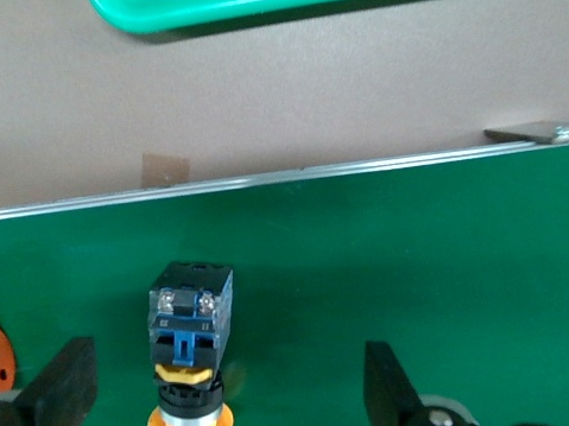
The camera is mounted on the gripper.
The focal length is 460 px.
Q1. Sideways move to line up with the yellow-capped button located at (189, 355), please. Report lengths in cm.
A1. 1.8 cm to the left, more or less.

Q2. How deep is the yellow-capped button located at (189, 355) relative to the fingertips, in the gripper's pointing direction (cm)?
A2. 1.2 cm more.

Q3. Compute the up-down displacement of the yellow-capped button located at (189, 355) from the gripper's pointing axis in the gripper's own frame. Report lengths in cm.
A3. Moving 0.7 cm down aligns it.

